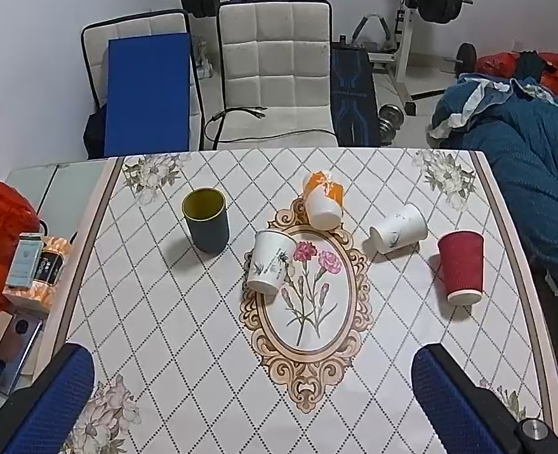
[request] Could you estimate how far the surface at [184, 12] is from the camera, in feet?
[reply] about 4.0 ft
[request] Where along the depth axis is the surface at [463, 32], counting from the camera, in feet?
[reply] about 7.5 ft
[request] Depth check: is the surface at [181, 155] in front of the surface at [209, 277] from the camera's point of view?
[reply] no
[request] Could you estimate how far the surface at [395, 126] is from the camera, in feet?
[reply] about 6.5 ft
